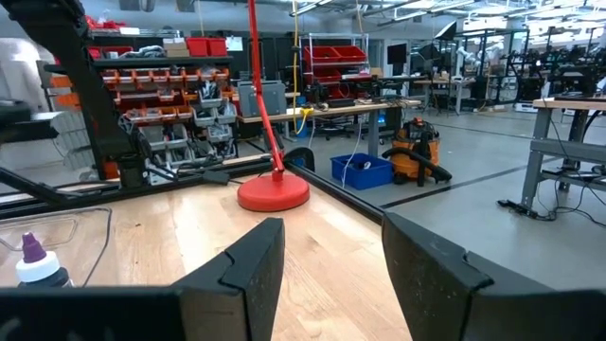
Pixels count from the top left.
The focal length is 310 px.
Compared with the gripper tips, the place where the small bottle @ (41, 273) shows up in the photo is lower.
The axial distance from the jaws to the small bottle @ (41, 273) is 11.6 cm.
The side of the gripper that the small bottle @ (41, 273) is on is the left.
